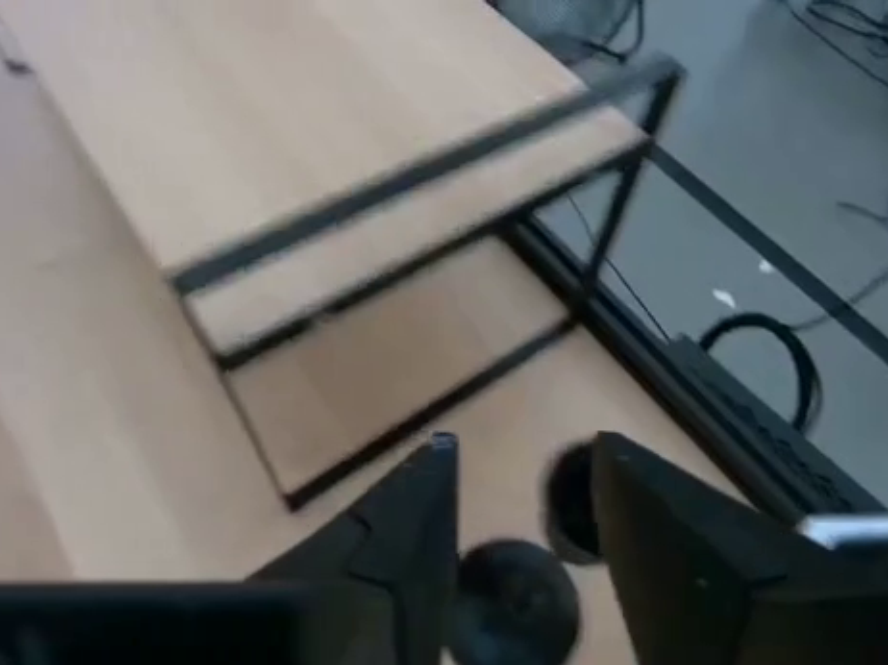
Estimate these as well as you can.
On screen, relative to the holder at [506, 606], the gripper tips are higher.
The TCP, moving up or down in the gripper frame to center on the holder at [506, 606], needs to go 16.4 cm down.
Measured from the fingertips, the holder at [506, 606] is 21.4 cm away.
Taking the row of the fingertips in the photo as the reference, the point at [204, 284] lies above it.
